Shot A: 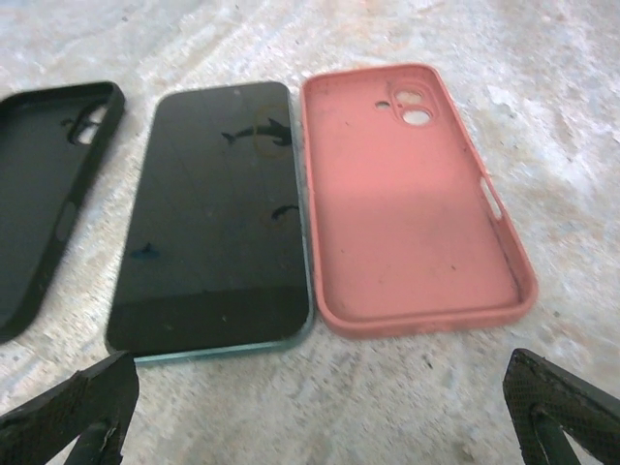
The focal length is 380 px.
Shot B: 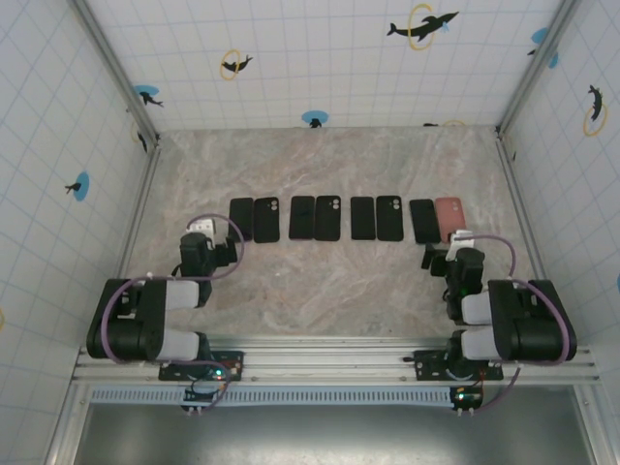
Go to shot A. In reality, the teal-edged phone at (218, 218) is seven centimetres wide.
